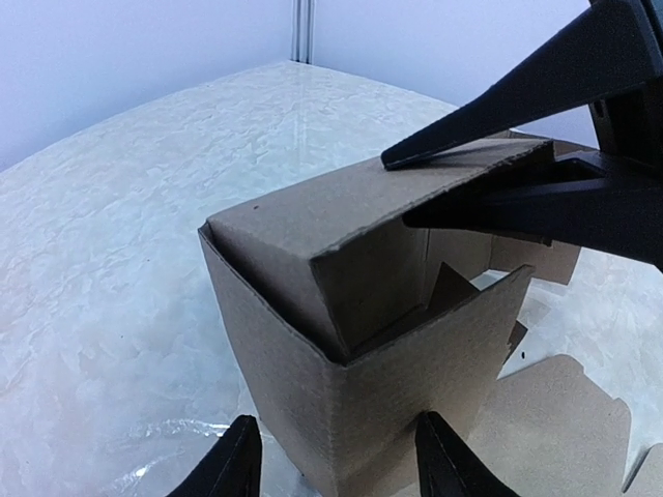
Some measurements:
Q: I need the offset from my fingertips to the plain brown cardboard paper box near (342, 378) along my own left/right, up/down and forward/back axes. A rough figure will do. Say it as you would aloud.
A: right zero centimetres, then up four centimetres, then back one centimetre
